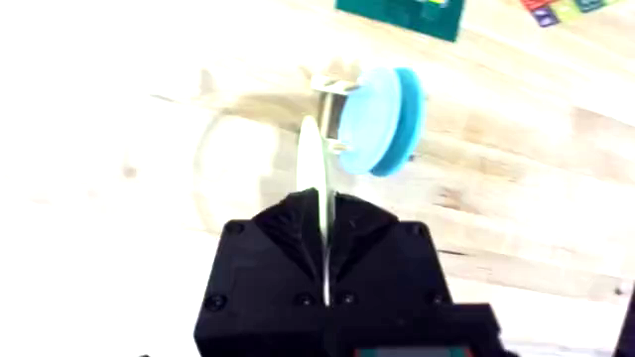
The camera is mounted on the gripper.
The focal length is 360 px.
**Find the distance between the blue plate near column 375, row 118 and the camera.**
~35.5 cm

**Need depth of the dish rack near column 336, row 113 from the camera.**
~42.4 cm

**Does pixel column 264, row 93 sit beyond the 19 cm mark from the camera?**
yes

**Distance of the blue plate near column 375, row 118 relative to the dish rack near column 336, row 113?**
~8.0 cm

